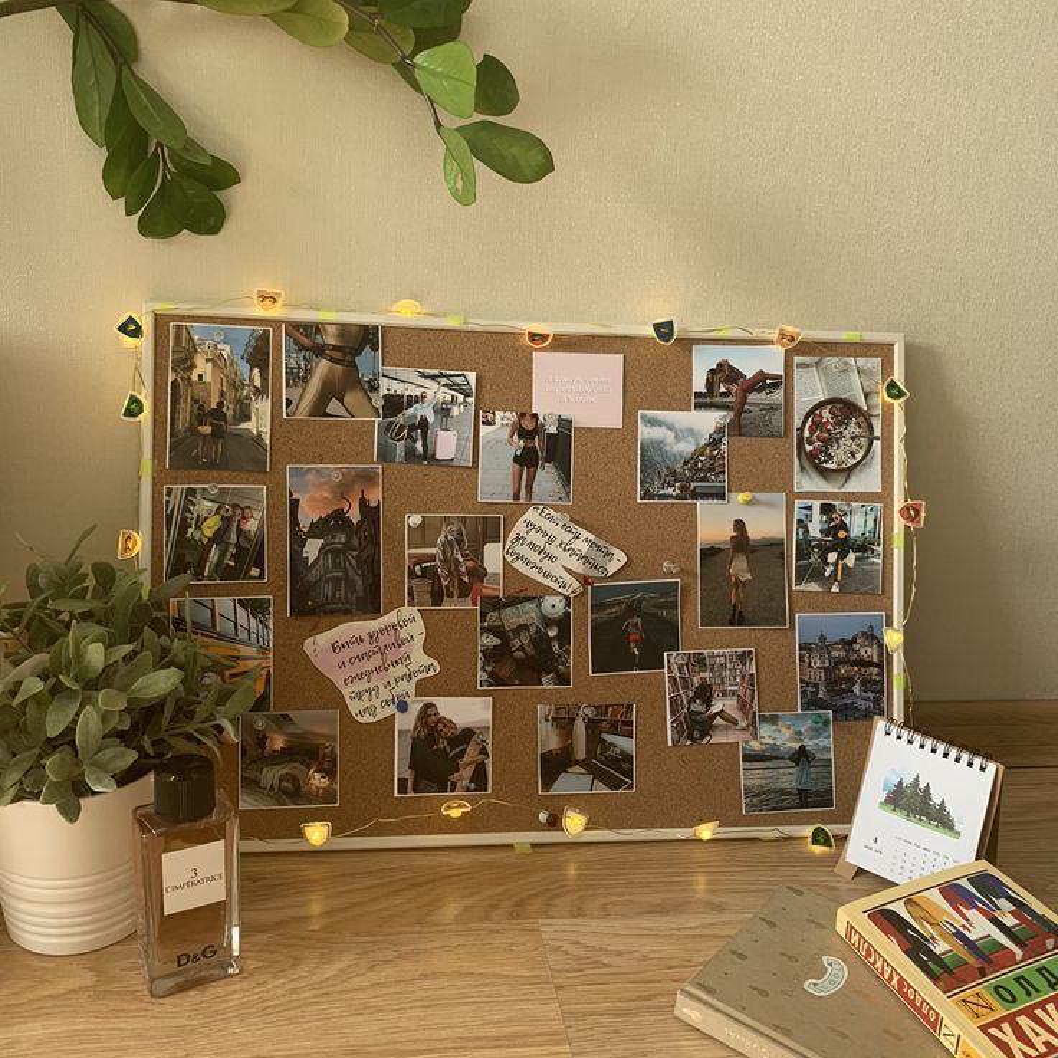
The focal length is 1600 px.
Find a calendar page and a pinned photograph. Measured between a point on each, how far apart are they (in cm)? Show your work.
Calendar page: pixel (919, 805), depth ~ 110.1 cm
Pinned photograph: pixel (334, 541), depth ~ 115.1 cm
Offset across the image ~ 44.8 cm
Depth offset = 115.1 - 110.1 = 5.0 cm
Straight-line distance = sqrt(offset across the image**2 + depth offset**2) = sqrt(44.8**2 + 5.0**2) = 45.1 cm
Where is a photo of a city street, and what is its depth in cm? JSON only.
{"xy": [219, 397], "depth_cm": 113.7}
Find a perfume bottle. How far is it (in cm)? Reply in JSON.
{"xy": [187, 877], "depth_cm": 98.8}
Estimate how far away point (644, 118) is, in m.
1.176
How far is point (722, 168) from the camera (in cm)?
119.4
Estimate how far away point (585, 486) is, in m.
1.181
